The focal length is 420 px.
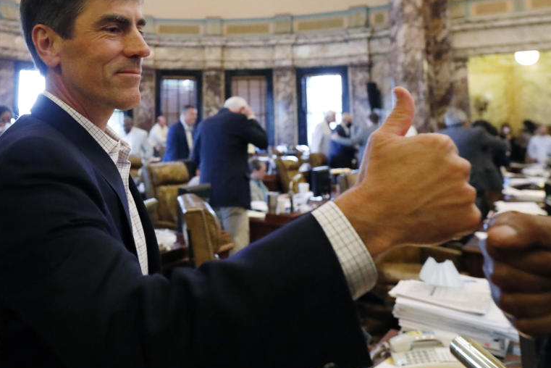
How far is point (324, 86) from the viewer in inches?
484

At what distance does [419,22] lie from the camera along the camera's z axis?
9.39 meters

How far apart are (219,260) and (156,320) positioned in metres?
0.12

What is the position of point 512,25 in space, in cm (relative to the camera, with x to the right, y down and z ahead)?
(585, -391, 988)

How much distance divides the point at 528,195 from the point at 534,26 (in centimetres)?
805

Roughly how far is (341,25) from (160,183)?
949 cm

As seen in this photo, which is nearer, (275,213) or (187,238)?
(187,238)

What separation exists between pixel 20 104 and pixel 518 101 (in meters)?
14.9

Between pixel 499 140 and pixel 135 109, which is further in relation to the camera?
pixel 135 109

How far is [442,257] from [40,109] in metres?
2.27

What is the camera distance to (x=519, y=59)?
9.89 m

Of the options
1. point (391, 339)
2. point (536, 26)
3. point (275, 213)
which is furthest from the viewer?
point (536, 26)

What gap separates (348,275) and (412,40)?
9929mm

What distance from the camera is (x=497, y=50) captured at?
994 centimetres

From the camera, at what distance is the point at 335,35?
11.9 meters

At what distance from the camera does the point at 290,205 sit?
3.74m

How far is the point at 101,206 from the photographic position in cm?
77

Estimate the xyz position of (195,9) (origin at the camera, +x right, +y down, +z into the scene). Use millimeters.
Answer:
(-2449, -5402, 12857)

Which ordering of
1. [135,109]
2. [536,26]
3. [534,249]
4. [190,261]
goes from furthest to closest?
[135,109]
[536,26]
[190,261]
[534,249]

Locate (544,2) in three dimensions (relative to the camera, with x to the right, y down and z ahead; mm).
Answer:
(6546, -4419, 9683)

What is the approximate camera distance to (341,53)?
1194cm

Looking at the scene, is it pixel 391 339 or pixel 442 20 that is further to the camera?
pixel 442 20

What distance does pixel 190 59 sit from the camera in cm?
1254
